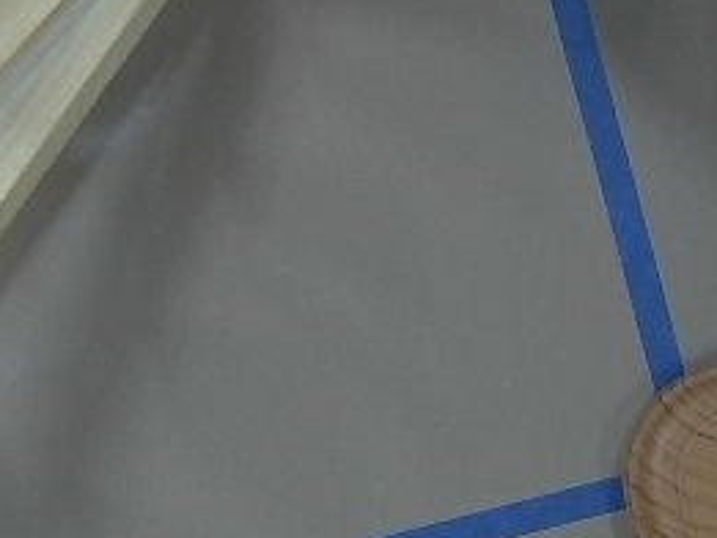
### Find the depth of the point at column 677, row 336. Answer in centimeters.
about 37.3 cm

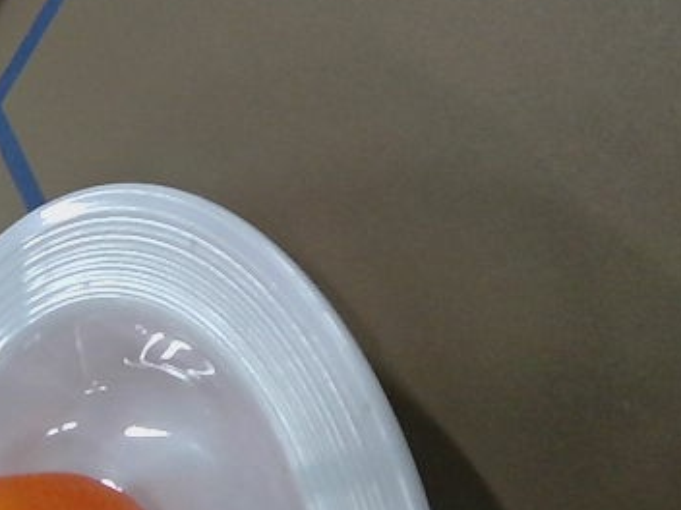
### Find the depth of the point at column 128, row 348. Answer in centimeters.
about 22.3 cm

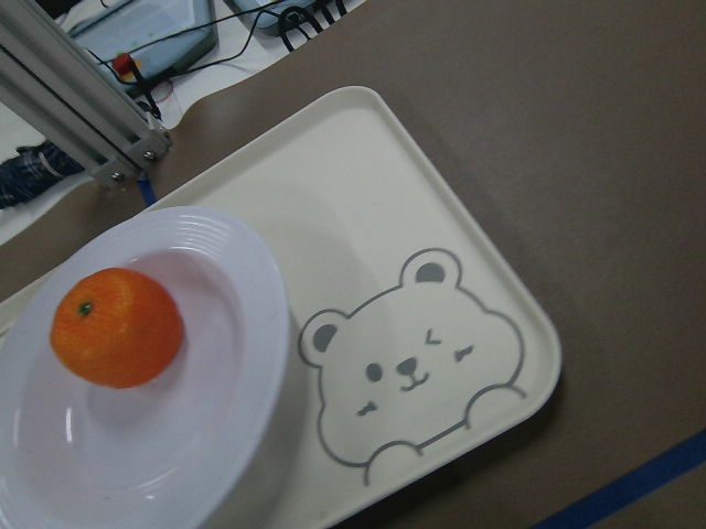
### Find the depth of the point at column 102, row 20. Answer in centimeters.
about 80.6 cm

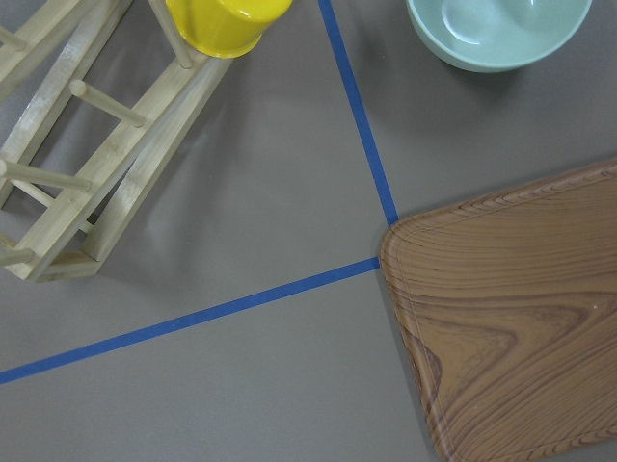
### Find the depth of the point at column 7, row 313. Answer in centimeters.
about 39.3 cm

